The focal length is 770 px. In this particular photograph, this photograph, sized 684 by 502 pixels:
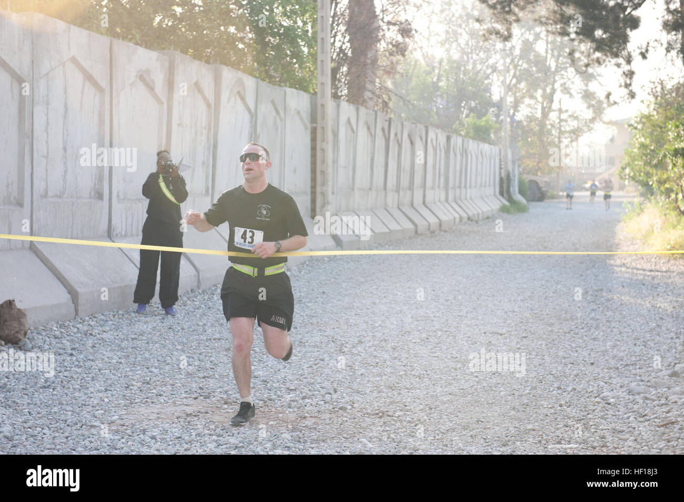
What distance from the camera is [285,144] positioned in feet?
50.3

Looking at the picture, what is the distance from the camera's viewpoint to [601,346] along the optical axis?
7.60 m

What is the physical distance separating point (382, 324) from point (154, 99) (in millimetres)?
4790

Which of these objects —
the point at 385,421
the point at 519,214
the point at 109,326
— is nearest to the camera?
the point at 385,421

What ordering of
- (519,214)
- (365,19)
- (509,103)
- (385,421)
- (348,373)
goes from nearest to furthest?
(385,421) < (348,373) < (365,19) < (519,214) < (509,103)

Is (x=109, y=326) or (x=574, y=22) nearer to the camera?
(x=109, y=326)

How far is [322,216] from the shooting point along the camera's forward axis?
16375 mm

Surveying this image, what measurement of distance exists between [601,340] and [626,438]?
3190 millimetres

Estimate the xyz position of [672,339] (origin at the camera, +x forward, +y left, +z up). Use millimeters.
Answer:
(7949, -3393, -908)

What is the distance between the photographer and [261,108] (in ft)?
46.4

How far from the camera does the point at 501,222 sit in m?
28.2

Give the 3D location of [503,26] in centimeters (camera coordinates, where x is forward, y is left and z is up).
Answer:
(1505, -314, 438)

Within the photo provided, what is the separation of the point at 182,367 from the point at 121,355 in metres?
0.72

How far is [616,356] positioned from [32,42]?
691cm

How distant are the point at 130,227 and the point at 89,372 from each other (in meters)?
4.34

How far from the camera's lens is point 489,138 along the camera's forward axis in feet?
147

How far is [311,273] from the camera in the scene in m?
13.1

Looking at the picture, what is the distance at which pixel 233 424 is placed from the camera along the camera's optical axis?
496 centimetres

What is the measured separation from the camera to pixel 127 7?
56.0 ft

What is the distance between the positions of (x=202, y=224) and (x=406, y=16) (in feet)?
72.2

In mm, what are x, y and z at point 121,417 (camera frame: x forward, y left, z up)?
(5180, 1474, -1113)

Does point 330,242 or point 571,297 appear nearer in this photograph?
point 571,297
